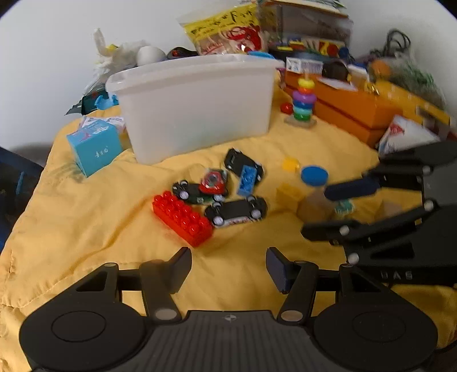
Not the pixel distance, the real one: how far is the yellow cloth at (x=71, y=229) from the red brick at (x=182, y=219)?
about 5.8 in
Measure the width of the red brick at (x=182, y=219) from the image.
about 1.2 in
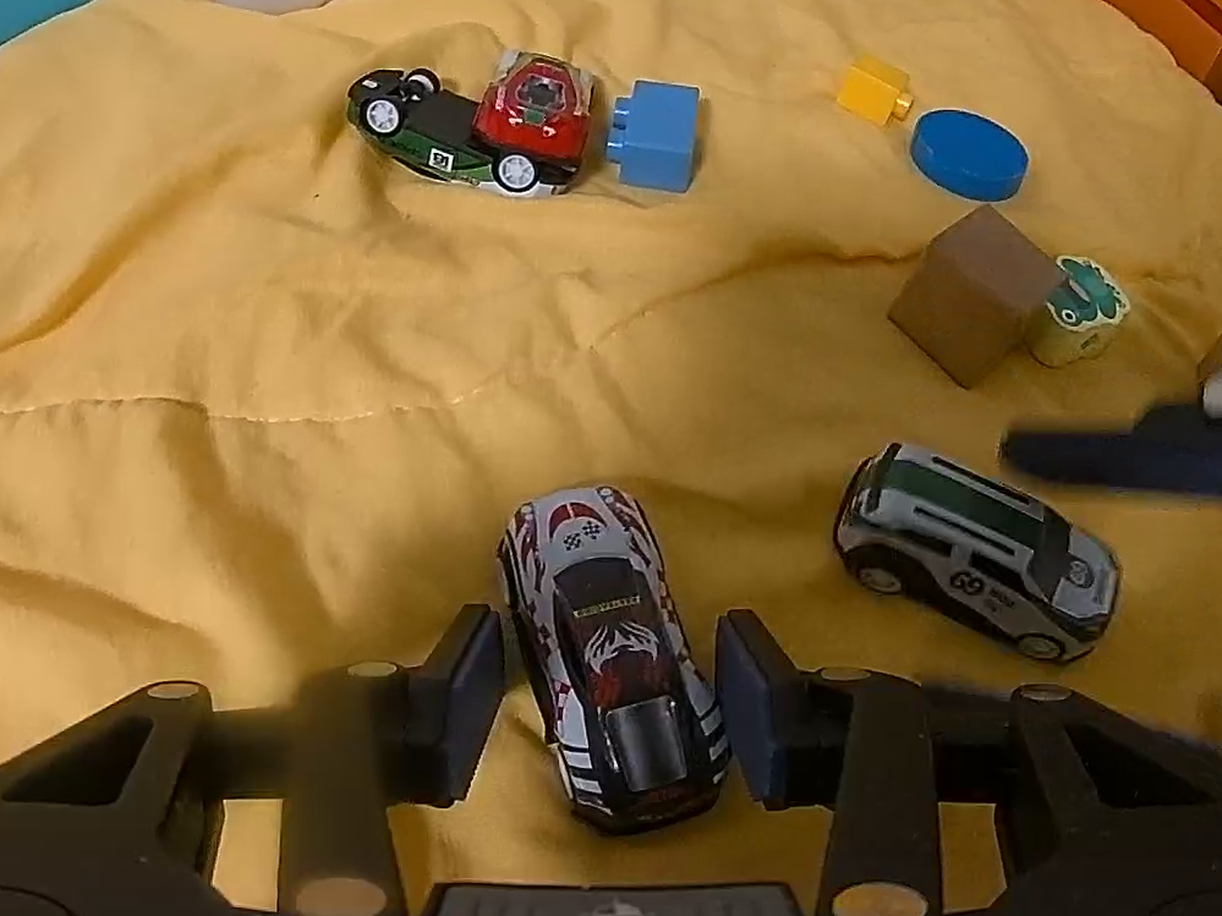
Not the pixel distance, the real one: how far is the blue brick at (x=658, y=136) from the white race car at (x=609, y=665)?
about 6.0 in
Measure the width of the white race car at (x=609, y=665) from the image.
about 1.0 in
